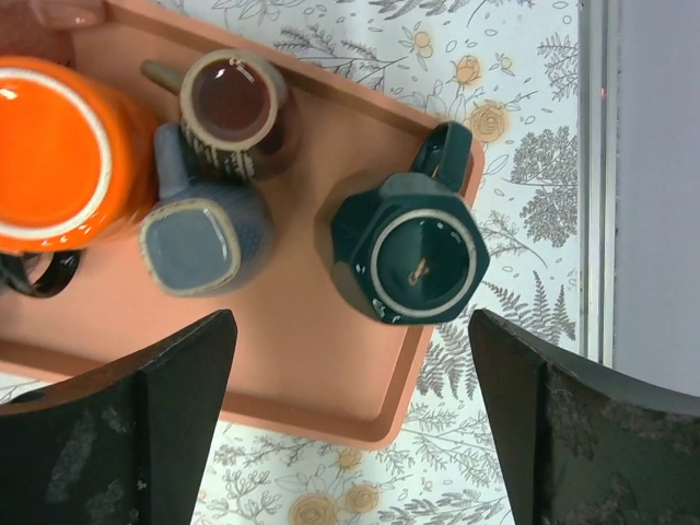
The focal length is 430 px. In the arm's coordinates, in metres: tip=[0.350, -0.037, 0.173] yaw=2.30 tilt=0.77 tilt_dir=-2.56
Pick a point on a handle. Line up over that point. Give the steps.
Handle: pixel (441, 159)
Going straight down, the gripper lands at: (321, 271)
Error right in the picture ≈ 0.057 m
Error up in the picture ≈ 0.065 m
Picture right, in the arm's axes = (cos(yaw), sin(yaw)) = (cos(2.30), sin(2.30)) = (-0.666, 0.746)
Picture up, in the arm's axes = (-sin(yaw), cos(yaw)) = (-0.746, -0.666)
Move = error right × picture right + error up × picture up = 0.057 × (-0.666, 0.746) + 0.065 × (-0.746, -0.666) = (-0.086, -0.001) m
Target = tip + move = (0.350, -0.037) + (-0.086, -0.001) = (0.264, -0.038) m
Distance to move = √((-0.086)² + (-0.001)²) = 0.086 m
Lined up before moving (within 0.02 m)? 0.086 ≥ 0.02, so no
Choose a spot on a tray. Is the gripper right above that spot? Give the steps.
Tray: pixel (322, 372)
Going straight down, the gripper lands at: (321, 271)
Error right in the picture ≈ 0.000 m
Error up in the picture ≈ -0.074 m
Picture right, in the arm's axes = (cos(yaw), sin(yaw)) = (cos(2.30), sin(2.30)) = (-0.666, 0.746)
Picture up, in the arm's axes = (-sin(yaw), cos(yaw)) = (-0.746, -0.666)
Move = error right × picture right + error up × picture up = 0.000 × (-0.666, 0.746) + (-0.074) × (-0.746, -0.666) = (0.055, 0.049) m
Target = tip + move = (0.350, -0.037) + (0.055, 0.049) = (0.405, 0.012) m
Distance to move = √(0.055² + 0.049²) = 0.074 m
Lined up (within 0.02 m)? 0.074 ≥ 0.02, so no
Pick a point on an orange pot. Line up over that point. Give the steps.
Orange pot: pixel (79, 185)
Going straight down, the gripper lands at: (321, 271)
Error right in the picture ≈ -0.110 m
Error up in the picture ≈ 0.051 m
Picture right, in the arm's axes = (cos(yaw), sin(yaw)) = (cos(2.30), sin(2.30)) = (-0.666, 0.746)
Picture up, in the arm's axes = (-sin(yaw), cos(yaw)) = (-0.746, -0.666)
Move = error right × picture right + error up × picture up = -0.110 × (-0.666, 0.746) + 0.051 × (-0.746, -0.666) = (0.035, -0.116) m
Target = tip + move = (0.350, -0.037) + (0.035, -0.116) = (0.385, -0.153) m
Distance to move = √(0.035² + (-0.116)²) = 0.121 m
Lined up before moving (within 0.02 m)? 0.121 ≥ 0.02, so no
